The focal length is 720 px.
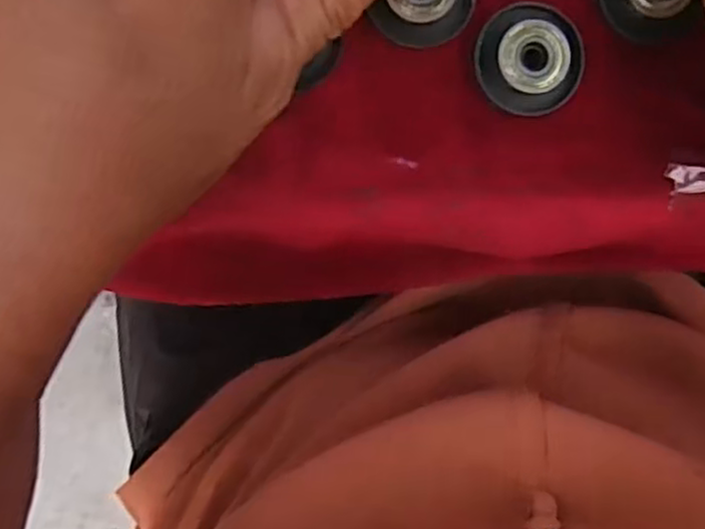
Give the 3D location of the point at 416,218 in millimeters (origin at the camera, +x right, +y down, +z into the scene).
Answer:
(21, -15, 234)

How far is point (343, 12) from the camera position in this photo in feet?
0.59

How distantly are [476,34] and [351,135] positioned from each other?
48 millimetres

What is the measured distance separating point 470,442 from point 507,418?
0.02 m

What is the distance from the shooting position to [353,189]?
0.733 ft

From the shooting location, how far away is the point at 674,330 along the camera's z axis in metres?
0.34

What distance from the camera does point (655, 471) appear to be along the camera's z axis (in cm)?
24.0

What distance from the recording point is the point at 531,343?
0.31m

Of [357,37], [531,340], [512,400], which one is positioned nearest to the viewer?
[357,37]

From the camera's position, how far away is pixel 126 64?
15.0 centimetres

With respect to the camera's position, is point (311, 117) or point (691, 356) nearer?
point (311, 117)

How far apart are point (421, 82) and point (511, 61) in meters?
0.03

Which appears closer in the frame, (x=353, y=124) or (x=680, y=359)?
(x=353, y=124)

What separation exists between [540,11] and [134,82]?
121 millimetres

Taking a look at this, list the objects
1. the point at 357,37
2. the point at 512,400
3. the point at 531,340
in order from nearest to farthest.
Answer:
the point at 357,37 < the point at 512,400 < the point at 531,340

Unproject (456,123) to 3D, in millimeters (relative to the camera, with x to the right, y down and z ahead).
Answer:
(33, -44, 220)

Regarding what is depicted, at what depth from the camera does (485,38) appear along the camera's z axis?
0.21m

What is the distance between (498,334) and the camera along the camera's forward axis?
1.036ft

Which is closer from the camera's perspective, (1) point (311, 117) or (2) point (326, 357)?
(1) point (311, 117)

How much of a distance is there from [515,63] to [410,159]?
0.04 m

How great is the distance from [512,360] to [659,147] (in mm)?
125

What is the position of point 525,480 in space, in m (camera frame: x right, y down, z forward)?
(0.060, 0.074, 0.247)

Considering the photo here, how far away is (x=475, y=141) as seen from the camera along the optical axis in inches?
8.71
